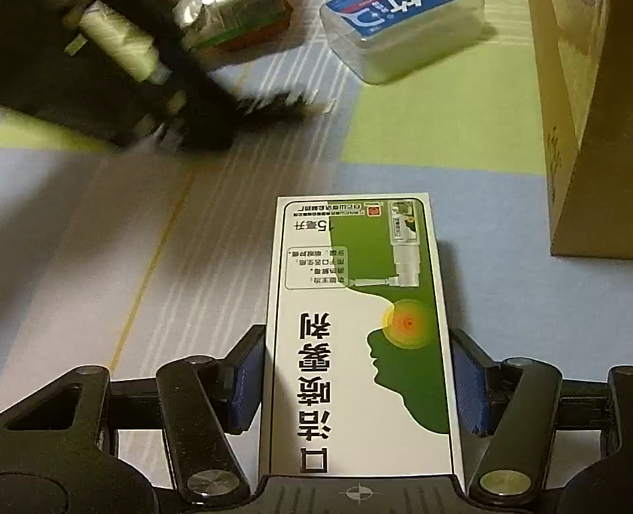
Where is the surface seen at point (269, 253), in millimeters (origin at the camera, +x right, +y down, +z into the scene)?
(-20, -1, 214)

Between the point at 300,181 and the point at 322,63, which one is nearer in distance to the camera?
the point at 300,181

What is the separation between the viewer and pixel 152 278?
8.71 inches

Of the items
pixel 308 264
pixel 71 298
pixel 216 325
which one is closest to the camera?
pixel 308 264

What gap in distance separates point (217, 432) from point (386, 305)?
7.3cm

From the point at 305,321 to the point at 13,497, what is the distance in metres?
0.10

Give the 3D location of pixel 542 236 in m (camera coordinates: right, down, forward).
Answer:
(0.091, -0.007, 0.188)

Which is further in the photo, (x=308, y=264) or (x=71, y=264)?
(x=71, y=264)

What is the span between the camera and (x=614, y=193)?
0.14 metres

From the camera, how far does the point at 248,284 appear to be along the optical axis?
0.21 m

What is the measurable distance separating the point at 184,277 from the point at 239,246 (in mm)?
29

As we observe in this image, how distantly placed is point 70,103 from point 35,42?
28 mm

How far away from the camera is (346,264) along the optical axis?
147mm

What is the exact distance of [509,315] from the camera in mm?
176

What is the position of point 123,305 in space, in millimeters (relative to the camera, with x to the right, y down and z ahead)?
(-89, 23, 217)

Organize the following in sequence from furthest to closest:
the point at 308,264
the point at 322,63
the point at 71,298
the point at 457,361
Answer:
the point at 322,63 > the point at 71,298 > the point at 308,264 > the point at 457,361

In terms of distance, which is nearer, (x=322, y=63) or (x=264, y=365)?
(x=264, y=365)

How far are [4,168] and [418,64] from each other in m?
0.28

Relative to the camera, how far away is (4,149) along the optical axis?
309 millimetres

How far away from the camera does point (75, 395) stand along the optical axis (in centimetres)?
8.1

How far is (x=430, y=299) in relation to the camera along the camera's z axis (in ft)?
0.45

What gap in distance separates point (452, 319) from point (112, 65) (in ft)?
0.53

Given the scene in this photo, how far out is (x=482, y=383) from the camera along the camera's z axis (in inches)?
4.01
